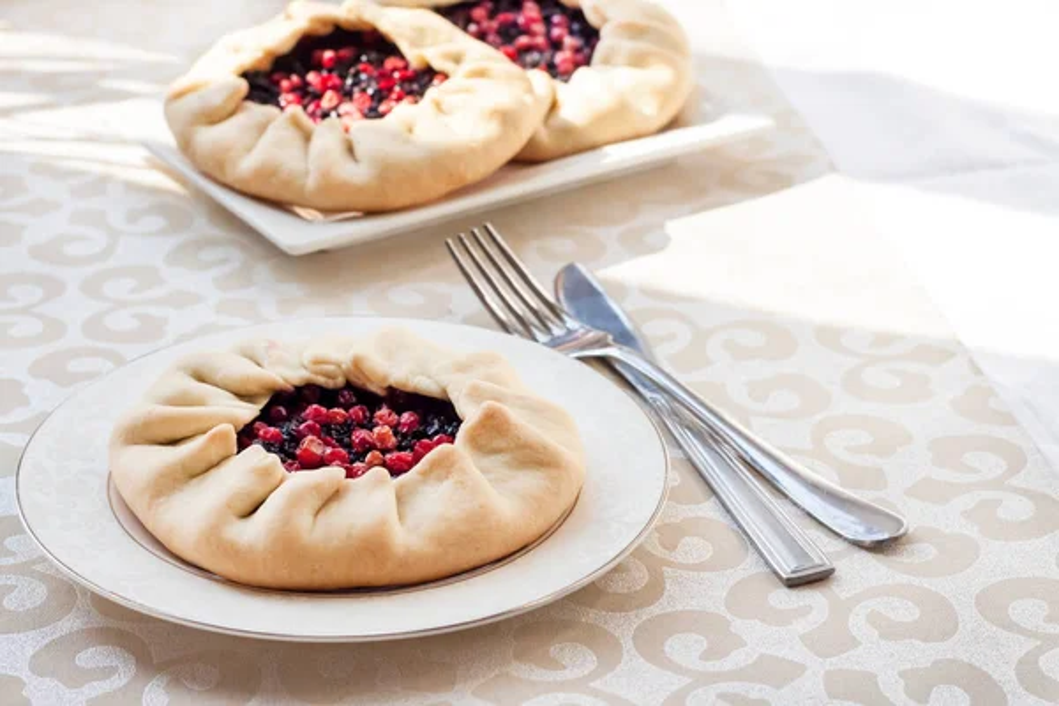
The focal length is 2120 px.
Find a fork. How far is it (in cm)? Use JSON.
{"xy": [590, 341], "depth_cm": 81.8}
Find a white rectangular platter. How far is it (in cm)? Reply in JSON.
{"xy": [468, 198], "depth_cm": 92.8}
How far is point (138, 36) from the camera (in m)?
1.185
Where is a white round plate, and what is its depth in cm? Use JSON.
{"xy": [339, 615], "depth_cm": 63.6}
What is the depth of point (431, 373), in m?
0.725
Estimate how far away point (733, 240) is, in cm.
94.0
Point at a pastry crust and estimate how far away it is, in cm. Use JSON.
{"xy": [336, 509], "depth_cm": 65.9}
